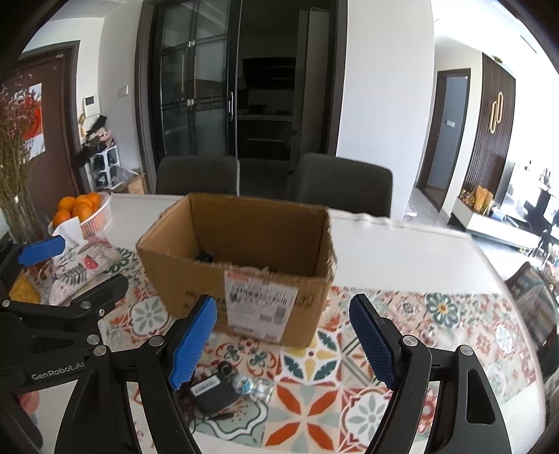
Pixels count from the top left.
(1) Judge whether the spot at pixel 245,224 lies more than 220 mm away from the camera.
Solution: yes
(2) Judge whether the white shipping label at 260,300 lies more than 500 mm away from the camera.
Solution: no
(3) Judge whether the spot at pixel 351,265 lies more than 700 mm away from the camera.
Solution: no
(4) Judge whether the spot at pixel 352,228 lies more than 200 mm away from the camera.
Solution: yes
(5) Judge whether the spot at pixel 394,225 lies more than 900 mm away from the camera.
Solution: no
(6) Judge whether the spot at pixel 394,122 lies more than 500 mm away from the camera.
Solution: yes
